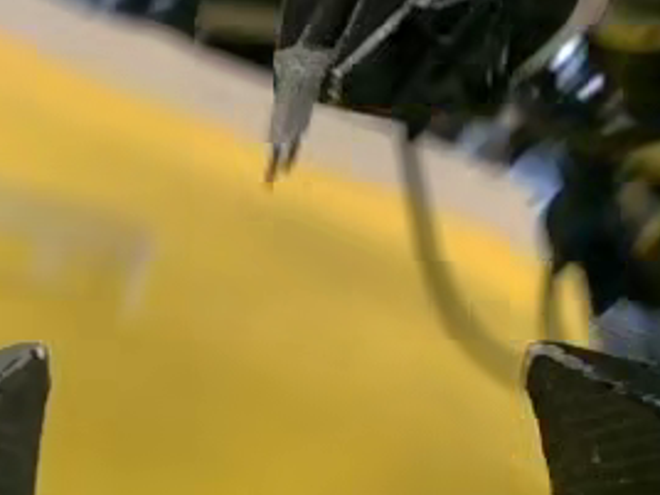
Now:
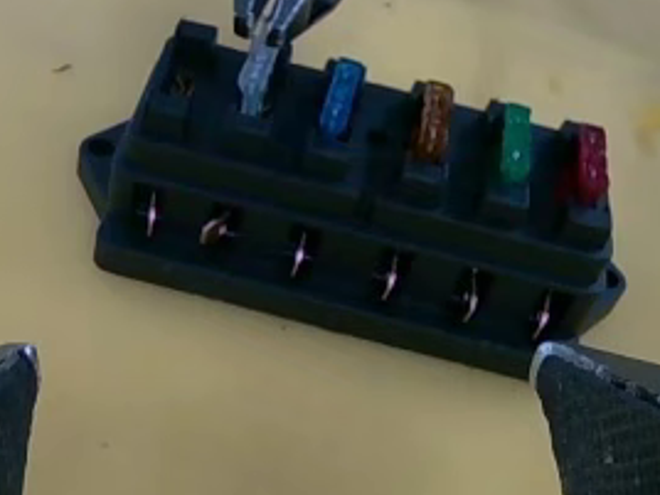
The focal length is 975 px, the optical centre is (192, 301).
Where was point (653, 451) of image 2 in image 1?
on the gripper
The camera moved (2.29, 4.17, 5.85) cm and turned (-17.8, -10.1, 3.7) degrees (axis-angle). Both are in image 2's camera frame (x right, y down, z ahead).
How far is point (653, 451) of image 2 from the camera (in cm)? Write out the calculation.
Same point in image 1: it moves with the camera, so can't triangulate
Depth by eye ≈ 7.7 cm
